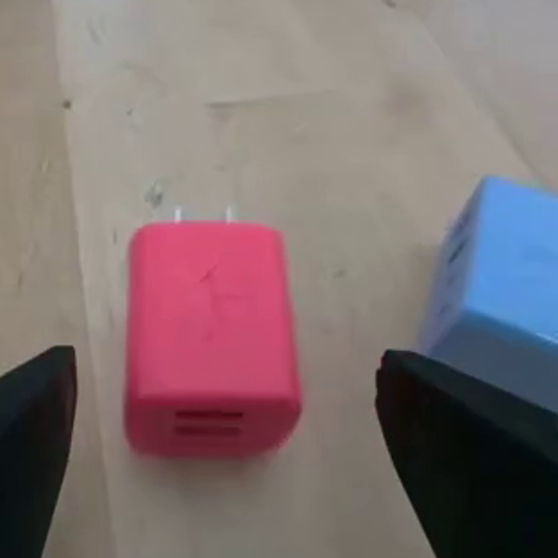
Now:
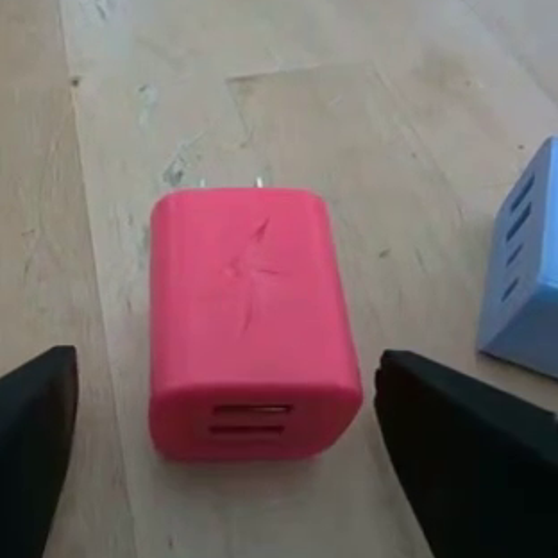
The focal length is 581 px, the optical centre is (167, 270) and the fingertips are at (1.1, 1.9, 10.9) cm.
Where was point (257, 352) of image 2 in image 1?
[217, 368]
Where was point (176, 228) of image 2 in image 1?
[151, 256]
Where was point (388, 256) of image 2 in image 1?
[344, 276]
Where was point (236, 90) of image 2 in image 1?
[215, 115]
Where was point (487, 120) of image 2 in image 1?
[443, 148]
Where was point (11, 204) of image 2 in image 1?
[7, 220]
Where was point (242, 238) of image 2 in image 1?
[208, 267]
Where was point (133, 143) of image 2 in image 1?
[118, 165]
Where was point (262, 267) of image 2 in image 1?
[225, 293]
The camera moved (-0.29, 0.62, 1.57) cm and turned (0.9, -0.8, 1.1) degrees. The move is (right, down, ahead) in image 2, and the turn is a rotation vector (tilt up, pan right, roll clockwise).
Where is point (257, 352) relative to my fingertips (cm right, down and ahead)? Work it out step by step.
In image 1: (217, 368)
Lens distortion: small
Corrected for the turn = (217, 368) rotated by (-0.9, 0.8, -1.1) degrees = (227, 376)
Parallax in x = 227 - 257 = -30 px
Pixels from centre = 227 - 167 = 60 px
Depth = (focal length * move right - pixels from centre * move ahead) / parallax = (581 * (-0.29) - 60 * 1.57) / (-30) = (-168.49 - 94.2) / (-30) = -262.69 / (-30) = 8.8 cm
Right of the camera = (x - centre x) * depth / focal length = (257 - 167) * 8.8 / 581 = 1.4 cm
Down from the camera = (y - centre y) * depth / focal length = (352 - 270) * 8.8 / 581 = 1.2 cm
From the fingertips = (right, down, depth) - fingertips = (1.4, 1.2, 8.8) - (1.1, 1.9, 10.9) = (0.3, -0.7, -2.1) cm
Is that point where the fingertips would close? maybe
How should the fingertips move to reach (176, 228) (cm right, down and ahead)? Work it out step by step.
In image 1: (151, 256)
Lens distortion: small
Corrected for the turn = (151, 256) rotated by (-0.9, 0.8, -1.1) degrees = (159, 265)
Parallax in y = 265 - 228 = 37 px
Pixels from centre = 265 - 270 = -5 px
Depth = (focal length * move down - pixels from centre * move ahead) / parallax = (581 * 0.62 - (-5) * 1.57) / 37 = (360.22 - (-7.85)) / 37 = 368.07 / 37 = 9.9 cm
Right of the camera = (x - centre x) * depth / focal length = (176 - 167) * 9.9 / 581 = 0.2 cm
Down from the camera = (y - centre y) * depth / focal length = (228 - 270) * 9.9 / 581 = -0.7 cm
From the fingertips = (right, down, depth) - fingertips = (0.2, -0.7, 9.9) - (1.1, 1.9, 10.9) = (-0.9, -2.6, -1.0) cm
Is that point where the fingertips would close? no
